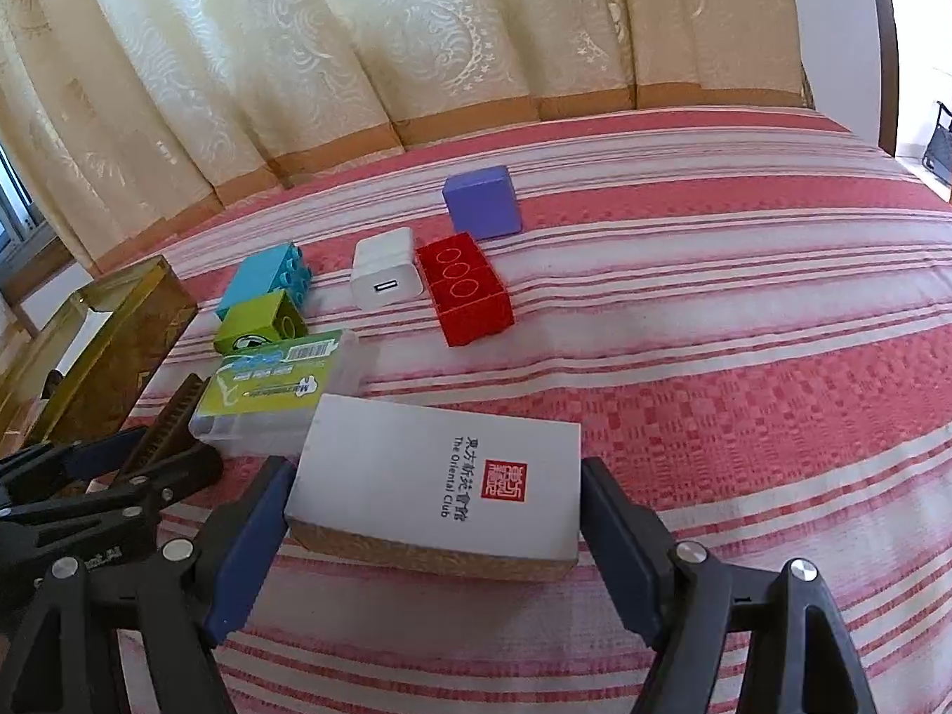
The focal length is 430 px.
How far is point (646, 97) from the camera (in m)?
0.366
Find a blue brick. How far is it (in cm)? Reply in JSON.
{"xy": [276, 267], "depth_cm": 24.6}
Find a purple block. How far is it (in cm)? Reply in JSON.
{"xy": [479, 198], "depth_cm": 23.7}
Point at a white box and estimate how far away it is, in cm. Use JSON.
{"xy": [401, 486], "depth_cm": 10.5}
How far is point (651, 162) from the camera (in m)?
0.281
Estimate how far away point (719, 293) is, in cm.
17.0
